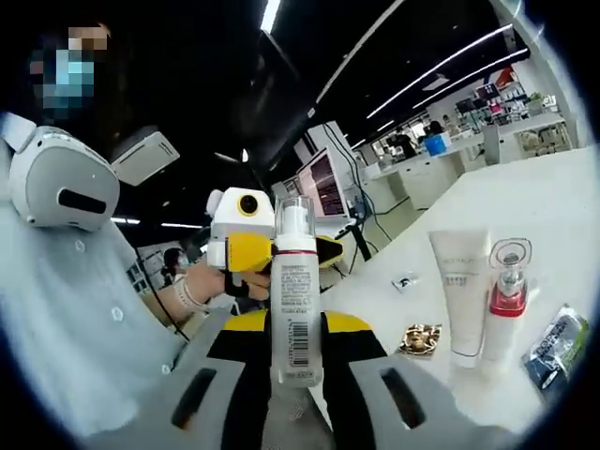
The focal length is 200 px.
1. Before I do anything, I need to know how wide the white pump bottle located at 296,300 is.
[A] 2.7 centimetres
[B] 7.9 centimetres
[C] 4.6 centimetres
[A]
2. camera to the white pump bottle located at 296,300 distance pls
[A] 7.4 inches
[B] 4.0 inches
[B]
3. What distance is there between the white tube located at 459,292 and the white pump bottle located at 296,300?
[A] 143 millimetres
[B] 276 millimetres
[A]
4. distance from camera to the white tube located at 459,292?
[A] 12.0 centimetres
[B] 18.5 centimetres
[A]
